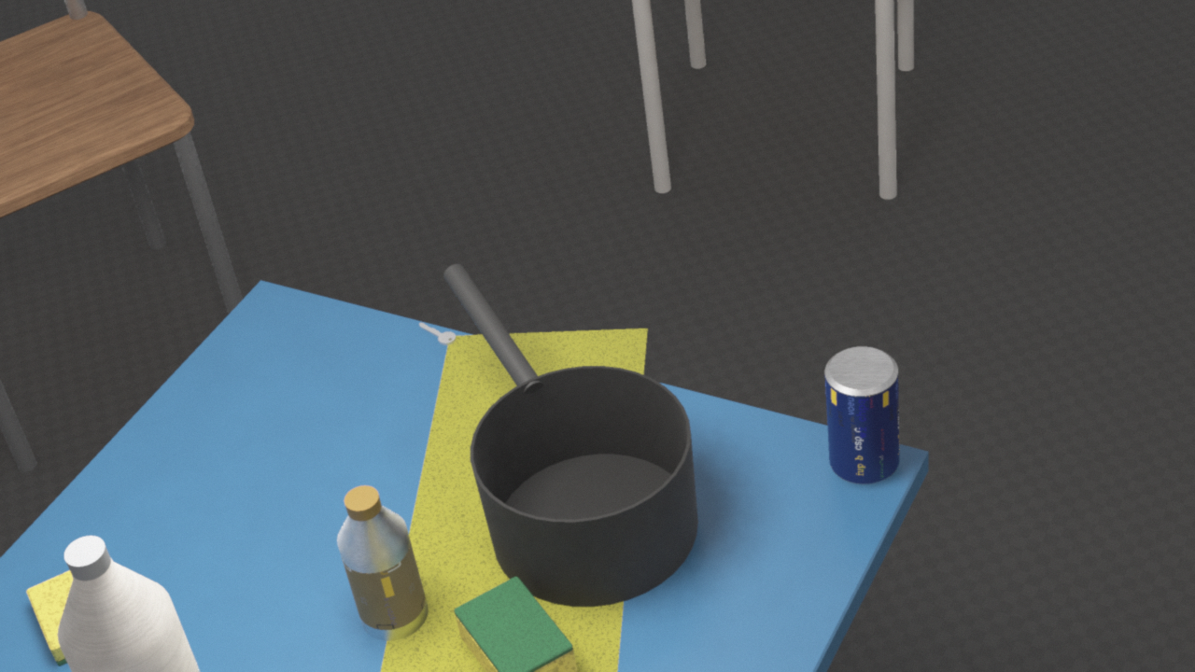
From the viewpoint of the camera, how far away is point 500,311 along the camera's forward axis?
298.6 centimetres

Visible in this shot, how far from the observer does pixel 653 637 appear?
64.88 inches

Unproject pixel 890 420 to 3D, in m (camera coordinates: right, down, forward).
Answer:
(0.267, 0.077, 1.709)

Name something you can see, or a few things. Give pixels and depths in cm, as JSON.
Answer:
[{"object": "bottle", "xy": [381, 567], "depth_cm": 161.8}, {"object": "pot", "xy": [581, 472], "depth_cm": 180.6}]

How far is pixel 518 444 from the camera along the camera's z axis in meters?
1.777

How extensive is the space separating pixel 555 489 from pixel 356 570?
0.246 m

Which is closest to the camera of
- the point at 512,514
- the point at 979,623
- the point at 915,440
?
the point at 512,514

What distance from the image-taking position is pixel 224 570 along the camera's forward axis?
1770 millimetres

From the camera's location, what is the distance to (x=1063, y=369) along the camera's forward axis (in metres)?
2.735

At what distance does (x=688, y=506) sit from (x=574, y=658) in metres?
0.176

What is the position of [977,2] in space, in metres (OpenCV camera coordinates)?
(0.713, -0.626, 3.506)

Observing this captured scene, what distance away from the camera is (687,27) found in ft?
11.159

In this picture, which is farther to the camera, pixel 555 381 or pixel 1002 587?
pixel 1002 587

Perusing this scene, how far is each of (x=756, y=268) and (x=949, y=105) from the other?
0.539 metres

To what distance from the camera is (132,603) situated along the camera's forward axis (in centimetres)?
139.0

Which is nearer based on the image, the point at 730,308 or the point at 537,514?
the point at 537,514

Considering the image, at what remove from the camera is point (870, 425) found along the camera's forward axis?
1700 millimetres

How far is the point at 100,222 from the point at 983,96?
1.569 m
